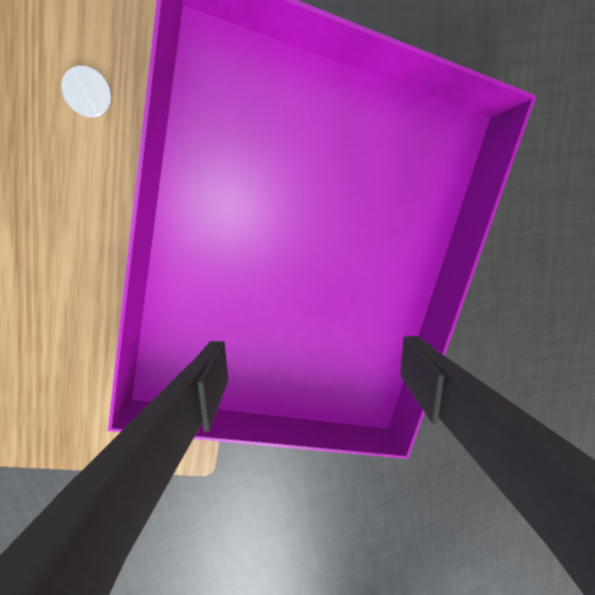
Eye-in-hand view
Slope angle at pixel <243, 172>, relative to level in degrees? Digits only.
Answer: 0
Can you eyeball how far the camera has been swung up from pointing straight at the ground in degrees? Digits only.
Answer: 16
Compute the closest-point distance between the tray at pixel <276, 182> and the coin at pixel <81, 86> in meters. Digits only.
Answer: 0.03
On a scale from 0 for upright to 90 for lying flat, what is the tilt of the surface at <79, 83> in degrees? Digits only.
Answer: 90
